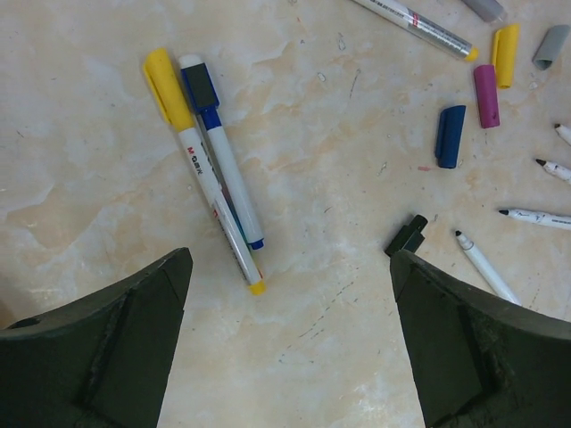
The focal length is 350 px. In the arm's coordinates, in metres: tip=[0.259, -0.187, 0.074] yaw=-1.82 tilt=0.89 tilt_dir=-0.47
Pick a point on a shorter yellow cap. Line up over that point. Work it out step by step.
Shorter yellow cap: at (504, 49)
Where the gripper would land: (266, 245)
Gap right in the image ≈ 0.162 m
Gap up in the image ≈ 0.130 m
Image right, in the arm's axes = (cos(yaw), sin(yaw)) = (cos(-1.82), sin(-1.82)) = (-0.247, -0.969)
Image up, in the arm's axes = (-sin(yaw), cos(yaw)) = (0.969, -0.247)
Move = gap right × image right + gap up × image up = 0.162 × (-0.247, -0.969) + 0.130 × (0.969, -0.247) = (0.086, -0.189) m
Goal = tip + move = (0.259, -0.187) + (0.086, -0.189) = (0.345, -0.376) m
Length of the move = √(0.086² + (-0.189)²) = 0.208 m
Lined up before the move (within 0.02 m)? 0.208 ≥ 0.02, so no
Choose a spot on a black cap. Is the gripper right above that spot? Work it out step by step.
Black cap: at (409, 238)
Where the gripper would land: (266, 245)
Gap right in the image ≈ 0.090 m
Gap up in the image ≈ 0.002 m
Image right, in the arm's axes = (cos(yaw), sin(yaw)) = (cos(-1.82), sin(-1.82)) = (-0.247, -0.969)
Image up, in the arm's axes = (-sin(yaw), cos(yaw)) = (0.969, -0.247)
Move = gap right × image right + gap up × image up = 0.090 × (-0.247, -0.969) + 0.002 × (0.969, -0.247) = (-0.020, -0.088) m
Goal = tip + move = (0.259, -0.187) + (-0.020, -0.088) = (0.239, -0.275) m
Length of the move = √((-0.020)² + (-0.088)²) = 0.090 m
Lined up (within 0.02 m)? 0.090 ≥ 0.02, so no
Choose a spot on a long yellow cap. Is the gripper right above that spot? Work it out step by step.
Long yellow cap: at (157, 67)
Where the gripper would land: (266, 245)
Gap right in the image ≈ -0.060 m
Gap up in the image ≈ 0.093 m
Image right, in the arm's axes = (cos(yaw), sin(yaw)) = (cos(-1.82), sin(-1.82)) = (-0.247, -0.969)
Image up, in the arm's axes = (-sin(yaw), cos(yaw)) = (0.969, -0.247)
Move = gap right × image right + gap up × image up = -0.060 × (-0.247, -0.969) + 0.093 × (0.969, -0.247) = (0.105, 0.035) m
Goal = tip + move = (0.259, -0.187) + (0.105, 0.035) = (0.364, -0.152) m
Length of the move = √(0.105² + 0.035²) = 0.111 m
Lined up (within 0.02 m)? 0.111 ≥ 0.02, so no
